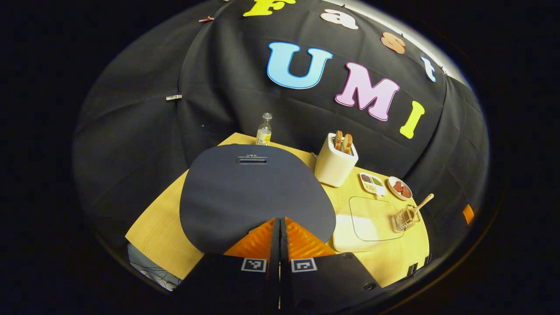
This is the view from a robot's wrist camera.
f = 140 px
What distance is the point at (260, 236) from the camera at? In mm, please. 107 millimetres
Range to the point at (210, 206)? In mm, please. 142 millimetres
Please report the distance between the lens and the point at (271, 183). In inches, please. 7.4 inches
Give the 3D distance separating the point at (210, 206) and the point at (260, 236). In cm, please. 7.5 centimetres
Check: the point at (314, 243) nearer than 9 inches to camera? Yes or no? yes
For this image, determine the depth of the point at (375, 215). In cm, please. 40.9 centimetres
